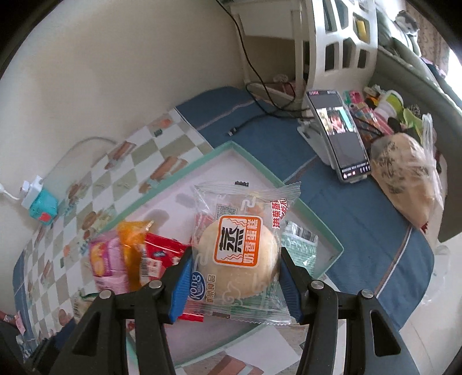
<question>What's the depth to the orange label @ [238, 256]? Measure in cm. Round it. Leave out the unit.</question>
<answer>10</answer>
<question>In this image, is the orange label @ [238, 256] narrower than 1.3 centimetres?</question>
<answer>No</answer>
